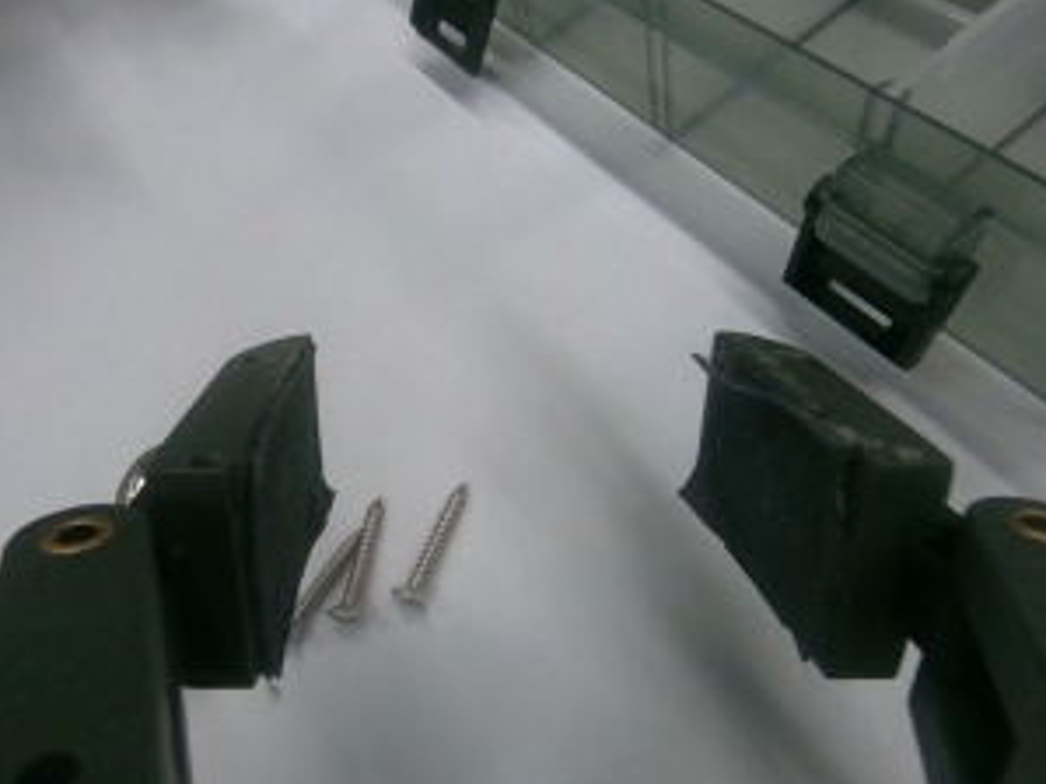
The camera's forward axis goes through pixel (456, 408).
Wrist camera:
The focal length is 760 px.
Where in 3D space is the small screw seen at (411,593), relative to the camera? Use the camera axes x right, y down, z forward and give the answer in inches.
-0.3, 1.3, 5.3
In the camera's frame, with x right, y down, z forward, what is the (x, y, z) position of the black latch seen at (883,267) in inches?
2.5, -0.8, 4.5
